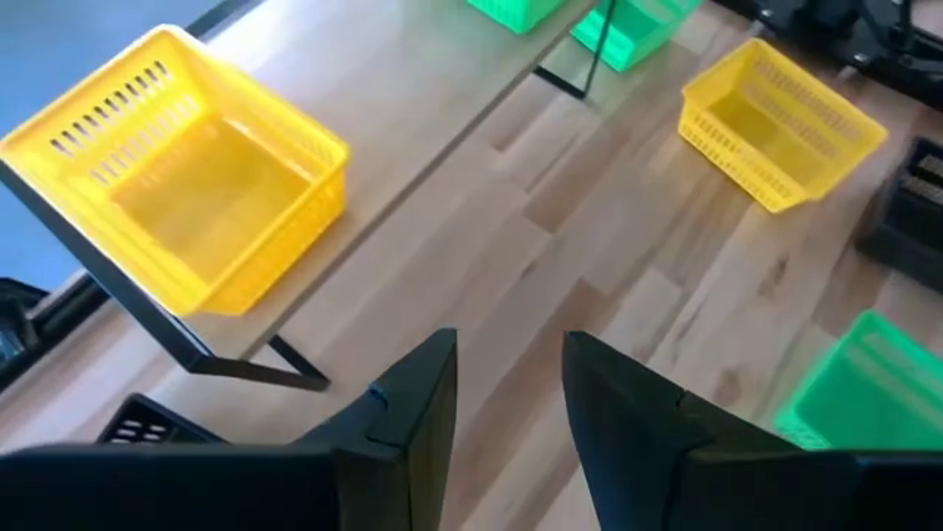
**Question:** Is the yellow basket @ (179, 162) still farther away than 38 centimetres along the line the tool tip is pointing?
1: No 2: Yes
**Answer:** 1

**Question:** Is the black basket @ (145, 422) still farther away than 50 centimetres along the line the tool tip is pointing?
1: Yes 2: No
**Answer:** 2

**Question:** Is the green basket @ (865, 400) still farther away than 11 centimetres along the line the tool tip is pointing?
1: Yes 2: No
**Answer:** 1

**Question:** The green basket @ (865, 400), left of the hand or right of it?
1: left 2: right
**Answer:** 2

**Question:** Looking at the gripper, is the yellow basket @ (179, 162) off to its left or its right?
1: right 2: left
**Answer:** 2

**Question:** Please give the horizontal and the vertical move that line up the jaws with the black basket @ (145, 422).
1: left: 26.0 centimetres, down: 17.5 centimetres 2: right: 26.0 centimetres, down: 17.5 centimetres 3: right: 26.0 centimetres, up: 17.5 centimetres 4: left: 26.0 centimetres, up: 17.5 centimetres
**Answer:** 1

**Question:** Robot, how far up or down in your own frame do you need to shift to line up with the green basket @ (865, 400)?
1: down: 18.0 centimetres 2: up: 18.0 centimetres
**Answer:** 1

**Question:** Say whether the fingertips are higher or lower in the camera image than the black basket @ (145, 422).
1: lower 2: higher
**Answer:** 2

